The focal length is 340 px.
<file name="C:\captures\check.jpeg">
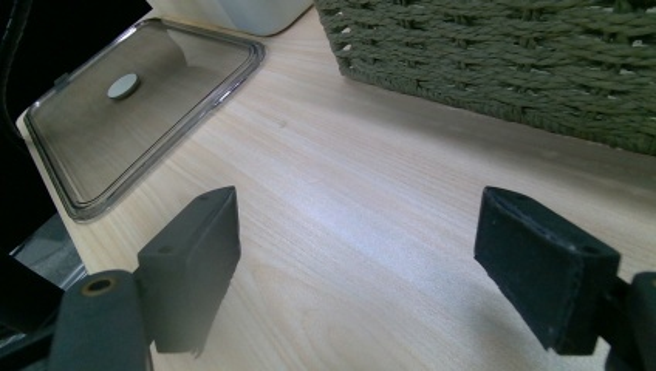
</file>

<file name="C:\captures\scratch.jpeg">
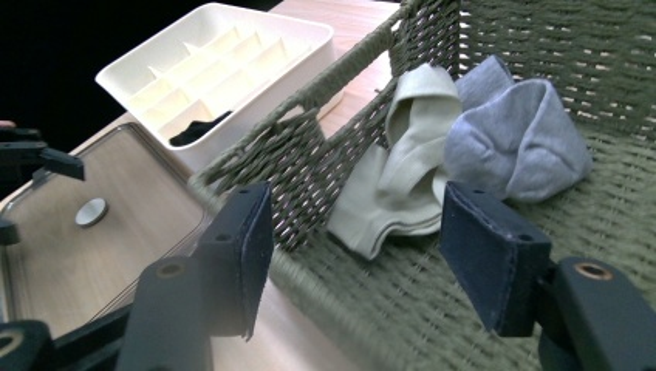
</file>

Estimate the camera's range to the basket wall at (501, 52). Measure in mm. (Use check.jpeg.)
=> 138
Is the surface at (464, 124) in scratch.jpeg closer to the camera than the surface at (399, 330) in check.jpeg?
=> No.
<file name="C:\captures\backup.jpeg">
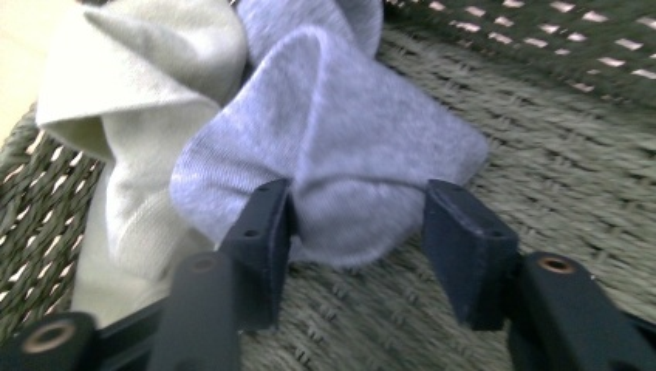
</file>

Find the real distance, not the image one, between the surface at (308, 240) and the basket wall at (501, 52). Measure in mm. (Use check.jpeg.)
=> 119
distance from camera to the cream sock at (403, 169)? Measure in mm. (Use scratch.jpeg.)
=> 227
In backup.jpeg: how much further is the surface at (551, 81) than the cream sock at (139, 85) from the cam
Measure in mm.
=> 57
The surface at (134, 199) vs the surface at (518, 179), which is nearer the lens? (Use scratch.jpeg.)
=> surface at (518, 179)
